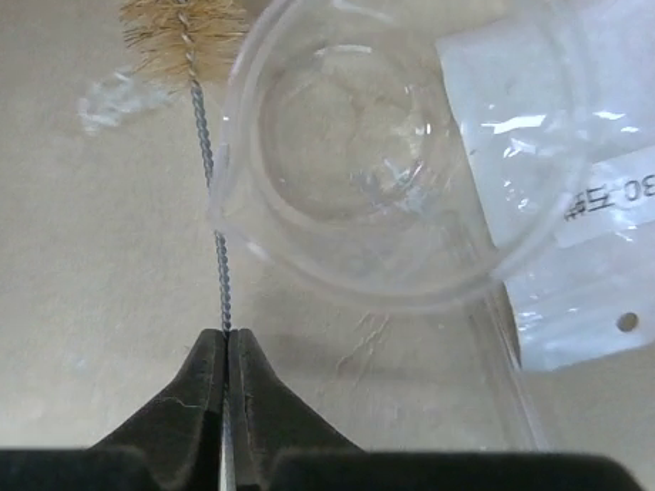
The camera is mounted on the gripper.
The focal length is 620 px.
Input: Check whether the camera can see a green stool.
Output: nope
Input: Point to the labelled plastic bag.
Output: (601,198)
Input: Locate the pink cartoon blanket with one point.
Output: not visible
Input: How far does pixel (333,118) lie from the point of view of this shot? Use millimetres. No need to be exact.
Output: 165
